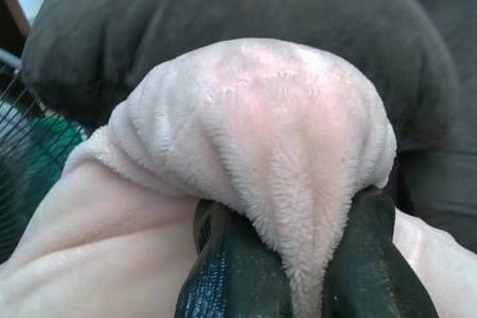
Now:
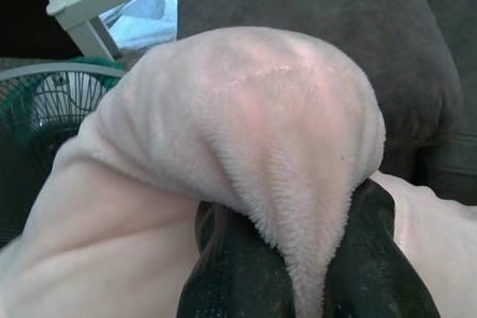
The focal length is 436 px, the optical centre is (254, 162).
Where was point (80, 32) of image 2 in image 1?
hidden
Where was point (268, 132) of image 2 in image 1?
moved
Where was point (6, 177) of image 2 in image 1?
out of view
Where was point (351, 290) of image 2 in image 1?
on the gripper
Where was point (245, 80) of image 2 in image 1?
moved
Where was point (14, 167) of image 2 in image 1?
out of view
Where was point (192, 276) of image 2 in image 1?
on the gripper
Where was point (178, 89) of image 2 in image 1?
moved
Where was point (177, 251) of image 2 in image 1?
moved
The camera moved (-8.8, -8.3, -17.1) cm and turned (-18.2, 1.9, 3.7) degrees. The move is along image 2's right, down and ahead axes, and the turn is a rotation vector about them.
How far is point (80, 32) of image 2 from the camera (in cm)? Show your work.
Same point in image 1: hidden, so can't triangulate
Estimated depth ≈ 98.3 cm
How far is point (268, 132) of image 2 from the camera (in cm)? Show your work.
Same point in image 1: it moved, so can't triangulate
Estimated depth ≈ 6.5 cm
